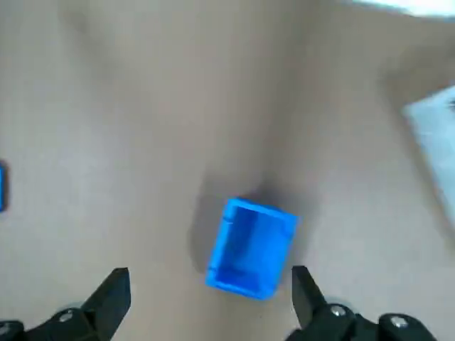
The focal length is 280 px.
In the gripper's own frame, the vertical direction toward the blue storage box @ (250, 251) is down.
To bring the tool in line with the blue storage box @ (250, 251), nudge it right.
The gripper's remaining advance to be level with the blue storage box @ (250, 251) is 35.7 cm.
